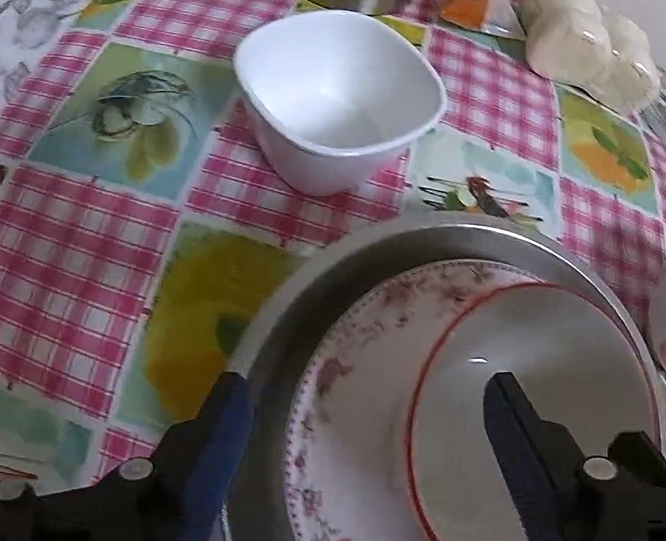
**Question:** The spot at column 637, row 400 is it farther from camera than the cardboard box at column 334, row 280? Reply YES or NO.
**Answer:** This photo doesn't show any cardboard box.

**Question:** Point to the pink floral plate, then give the depth in m.
**Answer:** column 357, row 503, 0.17 m

**Question:** Estimate, in the real 3D scene, the distance from the spot at column 28, row 353 to the spot at column 282, row 115. A rough figure will do. Answer in a sentence.
**Answer:** It's about 0.21 m.

**Question:** Give a pixel on a steel pan, and its distance along the optical axis in m.
**Answer:** column 291, row 289, 0.17 m

**Question:** Point to the white square bowl, then give the depth in m.
**Answer:** column 339, row 98, 0.30 m

